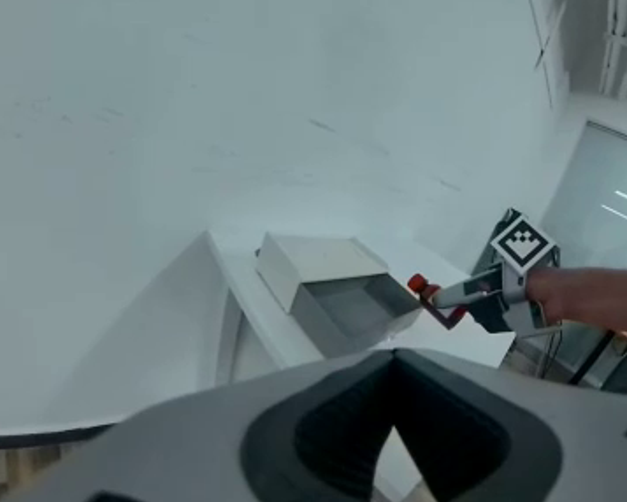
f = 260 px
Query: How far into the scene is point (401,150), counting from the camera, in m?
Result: 0.785 metres
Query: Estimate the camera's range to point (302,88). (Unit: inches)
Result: 20.6 inches
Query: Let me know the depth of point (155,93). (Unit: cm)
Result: 39.7 centimetres
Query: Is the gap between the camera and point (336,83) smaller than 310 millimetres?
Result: no
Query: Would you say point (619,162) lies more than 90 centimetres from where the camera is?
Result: yes
